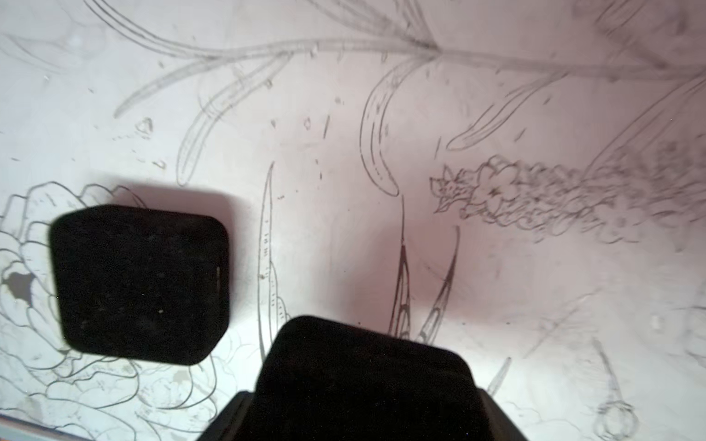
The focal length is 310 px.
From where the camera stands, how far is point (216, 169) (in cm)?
12.8

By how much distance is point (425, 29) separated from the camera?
0.370 feet

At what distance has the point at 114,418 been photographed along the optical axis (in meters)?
0.16

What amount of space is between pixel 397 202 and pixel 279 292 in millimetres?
63

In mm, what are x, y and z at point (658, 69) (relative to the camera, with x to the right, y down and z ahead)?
(111, -51, 110)

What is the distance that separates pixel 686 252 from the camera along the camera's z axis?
0.12 metres

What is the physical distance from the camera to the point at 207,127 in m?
0.12

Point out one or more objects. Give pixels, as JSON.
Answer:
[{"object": "black brooch box", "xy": [364, 420]}]

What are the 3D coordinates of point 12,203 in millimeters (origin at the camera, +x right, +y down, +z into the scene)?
(-144, -6, 137)

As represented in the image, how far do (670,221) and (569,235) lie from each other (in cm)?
4.0

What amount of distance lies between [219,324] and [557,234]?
14.2 centimetres

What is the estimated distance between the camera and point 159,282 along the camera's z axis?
113mm

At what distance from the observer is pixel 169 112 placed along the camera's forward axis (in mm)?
124

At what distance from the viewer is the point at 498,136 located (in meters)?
0.12

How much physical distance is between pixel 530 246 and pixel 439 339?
0.178 feet

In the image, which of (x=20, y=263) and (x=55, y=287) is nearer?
(x=55, y=287)

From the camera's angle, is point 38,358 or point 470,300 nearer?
point 470,300

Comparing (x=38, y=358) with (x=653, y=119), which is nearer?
(x=653, y=119)
